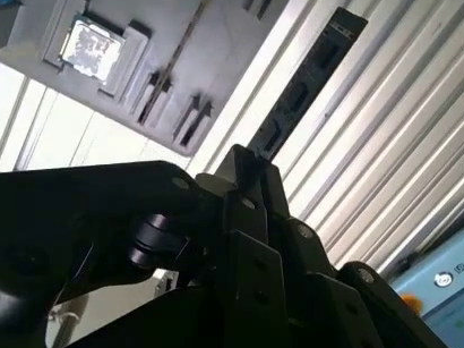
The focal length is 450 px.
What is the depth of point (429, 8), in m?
0.323
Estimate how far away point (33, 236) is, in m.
0.075
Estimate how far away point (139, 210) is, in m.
0.097
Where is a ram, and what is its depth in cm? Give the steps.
Position in the image: (308, 74)
Endpoints: (260, 155), (353, 14)
Size in pixels = √((353 − 260)² + (155 − 14)²) = 169 px
Actual size ≈ 5.2 cm
Depth = focal length × actual size / size in pixels = 450 × 5.2 / 169 = 13.8 cm
